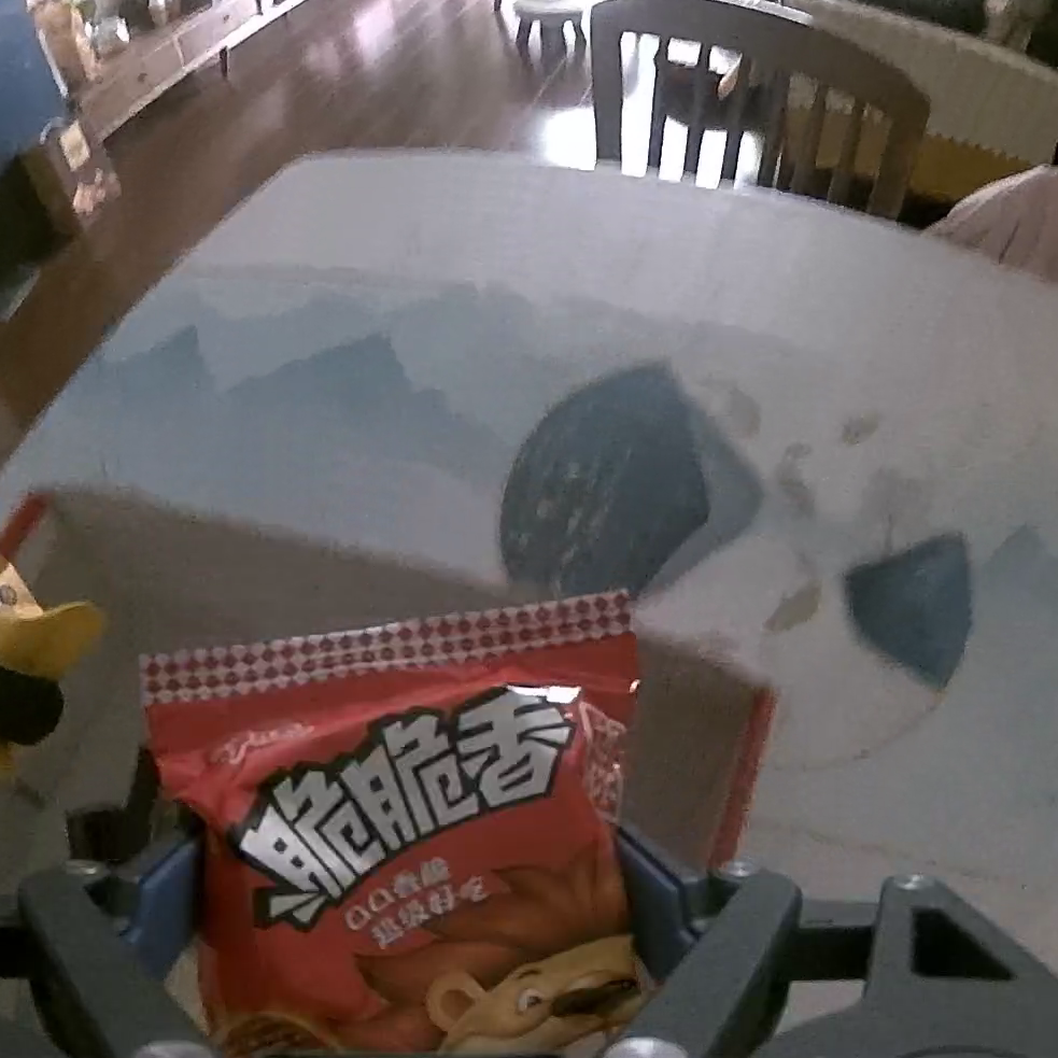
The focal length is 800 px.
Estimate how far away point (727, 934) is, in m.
0.08
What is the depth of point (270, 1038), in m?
0.11
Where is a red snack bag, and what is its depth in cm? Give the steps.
Location: (409, 793)
Edge pixels: (204, 873), (615, 817)
Size in pixels = √((615 - 204)² + (873 - 817)²) = 415 px
True size ≈ 6.4 cm
Depth = focal length × true size / size in pixels = 800 × 6.4 / 415 = 12.3 cm
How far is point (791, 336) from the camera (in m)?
0.42
